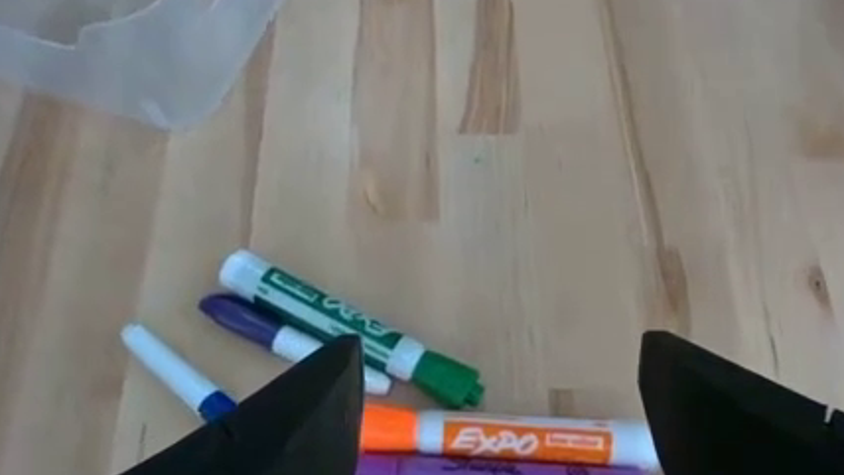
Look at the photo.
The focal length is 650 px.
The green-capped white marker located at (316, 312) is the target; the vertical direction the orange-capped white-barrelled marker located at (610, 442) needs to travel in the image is up.
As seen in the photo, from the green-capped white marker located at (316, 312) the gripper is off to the right.
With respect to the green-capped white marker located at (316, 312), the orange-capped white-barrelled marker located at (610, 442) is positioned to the right in the frame.
